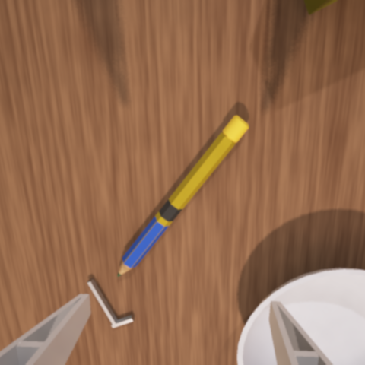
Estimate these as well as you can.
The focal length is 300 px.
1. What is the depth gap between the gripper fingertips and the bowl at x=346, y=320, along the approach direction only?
Estimated 7.1 centimeters.
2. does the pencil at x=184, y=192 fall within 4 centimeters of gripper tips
No
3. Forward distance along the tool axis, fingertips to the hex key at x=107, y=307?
About 7.2 centimeters, forward only.
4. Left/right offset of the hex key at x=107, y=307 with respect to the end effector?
5.6 centimeters to the left, roughly.
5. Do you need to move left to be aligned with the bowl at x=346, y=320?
No
